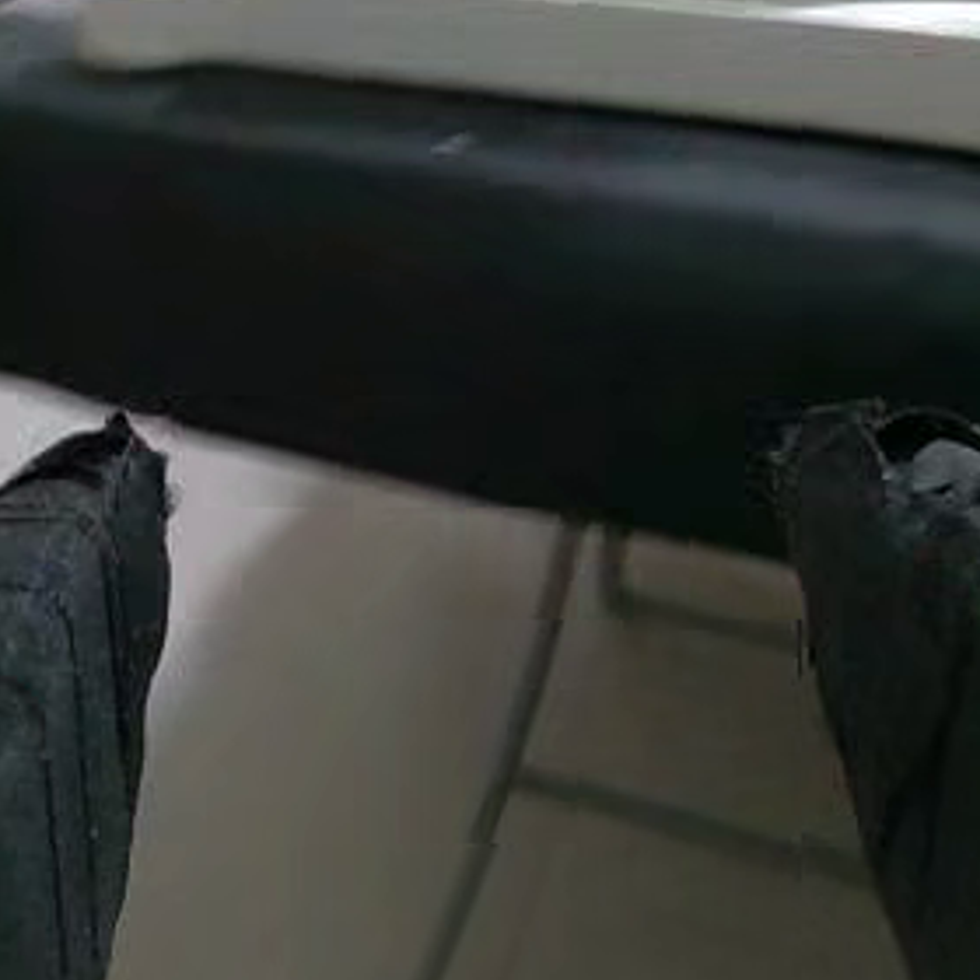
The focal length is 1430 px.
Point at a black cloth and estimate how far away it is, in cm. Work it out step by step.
Pixel: (505, 302)
Opposite edges: (575, 516), (644, 119)
Size in pixels = sqrt((644 - 575)^2 + (516 - 119)^2) = 403 px
True size ≈ 12.4 cm
Depth = focal length * true size / size in pixels = 1430 * 12.4 / 403 = 44.0 cm
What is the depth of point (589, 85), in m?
0.459
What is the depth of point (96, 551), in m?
0.085
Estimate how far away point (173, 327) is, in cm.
46.6
